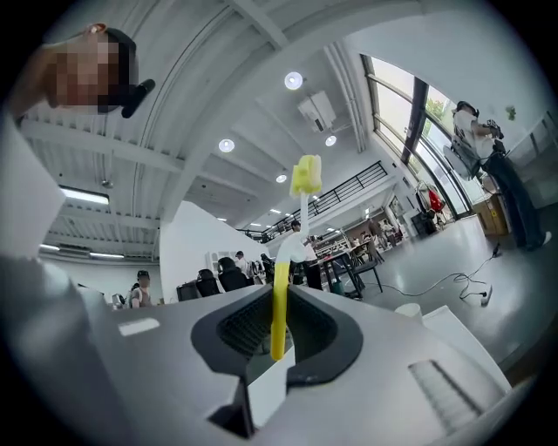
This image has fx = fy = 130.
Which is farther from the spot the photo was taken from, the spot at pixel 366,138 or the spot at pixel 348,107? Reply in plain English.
The spot at pixel 366,138 is deeper.
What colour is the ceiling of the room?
The ceiling is white.
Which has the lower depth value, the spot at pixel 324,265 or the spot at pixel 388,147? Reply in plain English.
I'd say the spot at pixel 324,265.
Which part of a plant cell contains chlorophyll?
The chloroplast
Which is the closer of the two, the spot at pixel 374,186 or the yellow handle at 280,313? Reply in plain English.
Closer: the yellow handle at 280,313
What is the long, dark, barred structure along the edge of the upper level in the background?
A railing
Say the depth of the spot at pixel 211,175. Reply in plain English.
It's roughly 5.68 m from the lens.
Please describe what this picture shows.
A fisheye view shows a slender yellow and white object with a block-like head in front of a gripper-mounted camera, inside a bright, high-ceilinged workspace with several people, tables and chairs.
